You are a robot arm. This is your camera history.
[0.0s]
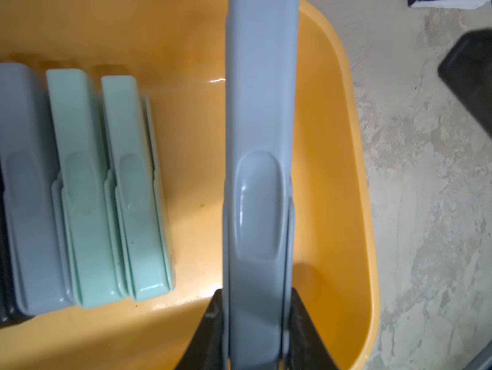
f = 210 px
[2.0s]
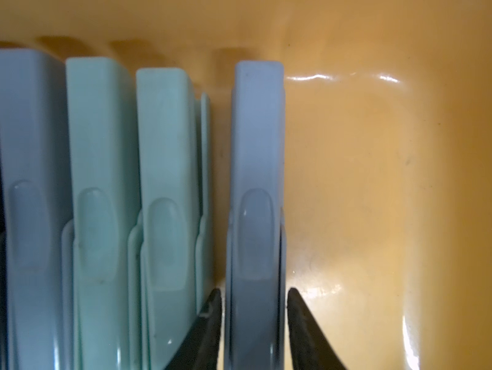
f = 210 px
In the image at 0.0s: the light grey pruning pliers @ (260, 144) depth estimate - 62 mm.
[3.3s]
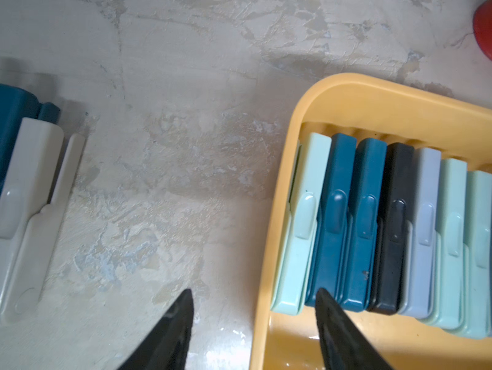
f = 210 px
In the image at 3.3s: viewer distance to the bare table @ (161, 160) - 201 mm.
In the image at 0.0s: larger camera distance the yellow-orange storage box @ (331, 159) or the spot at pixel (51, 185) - The yellow-orange storage box @ (331, 159).
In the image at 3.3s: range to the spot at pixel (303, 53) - 218 mm.
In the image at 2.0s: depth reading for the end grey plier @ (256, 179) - 80 mm.
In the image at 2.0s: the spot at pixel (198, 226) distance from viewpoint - 92 mm.
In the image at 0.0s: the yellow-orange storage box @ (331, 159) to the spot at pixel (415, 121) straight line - 154 mm.
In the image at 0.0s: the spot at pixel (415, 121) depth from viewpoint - 232 mm.
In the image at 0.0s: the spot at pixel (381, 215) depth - 224 mm.
